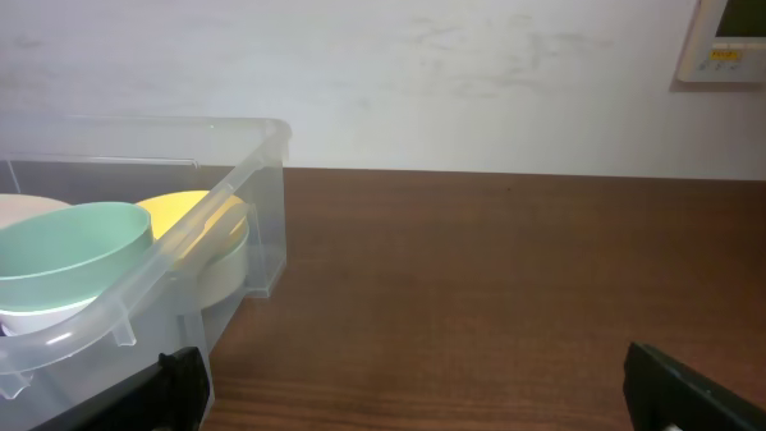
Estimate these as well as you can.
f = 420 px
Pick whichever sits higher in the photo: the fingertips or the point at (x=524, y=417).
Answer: The fingertips are higher in the photo.
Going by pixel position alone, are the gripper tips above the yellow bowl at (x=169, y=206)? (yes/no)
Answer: No.
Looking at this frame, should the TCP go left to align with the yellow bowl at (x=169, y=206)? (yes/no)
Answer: yes
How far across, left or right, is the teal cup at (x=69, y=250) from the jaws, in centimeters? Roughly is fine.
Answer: Just about 20 cm left.
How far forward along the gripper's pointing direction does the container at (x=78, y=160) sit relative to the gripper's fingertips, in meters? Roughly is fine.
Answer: It's 0.31 m.
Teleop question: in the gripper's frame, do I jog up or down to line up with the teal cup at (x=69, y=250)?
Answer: The gripper should go down.
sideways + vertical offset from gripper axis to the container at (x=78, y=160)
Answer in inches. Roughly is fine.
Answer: It's 13 in left and 2 in down.
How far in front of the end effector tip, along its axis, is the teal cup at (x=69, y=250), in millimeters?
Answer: Close to 136 mm.
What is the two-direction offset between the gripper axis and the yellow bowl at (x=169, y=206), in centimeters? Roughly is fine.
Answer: Shift 22 cm left and 8 cm down.
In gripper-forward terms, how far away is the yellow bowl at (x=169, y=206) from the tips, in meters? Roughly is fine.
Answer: Still 0.28 m.
